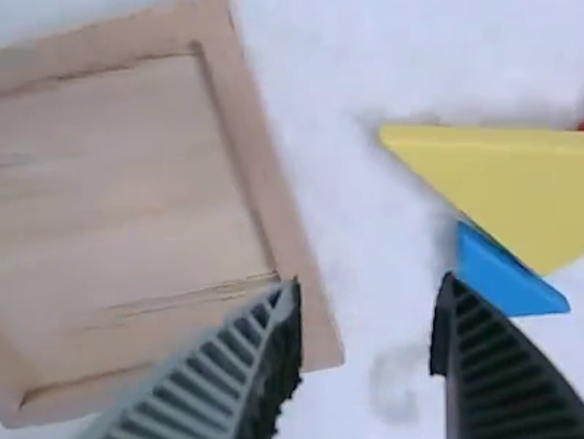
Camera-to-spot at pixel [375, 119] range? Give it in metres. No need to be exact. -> Looking through the camera, the spot at pixel [375, 119] is about 0.17 m away.
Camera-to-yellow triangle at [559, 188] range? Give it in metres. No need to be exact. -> Looking through the camera, the yellow triangle at [559, 188] is about 0.17 m away.
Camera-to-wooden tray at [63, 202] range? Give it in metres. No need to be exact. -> Looking through the camera, the wooden tray at [63, 202] is about 0.19 m away.
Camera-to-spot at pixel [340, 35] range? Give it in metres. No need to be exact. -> Looking through the camera, the spot at pixel [340, 35] is about 0.16 m away.
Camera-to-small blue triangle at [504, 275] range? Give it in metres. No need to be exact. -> Looking through the camera, the small blue triangle at [504, 275] is about 0.19 m away.
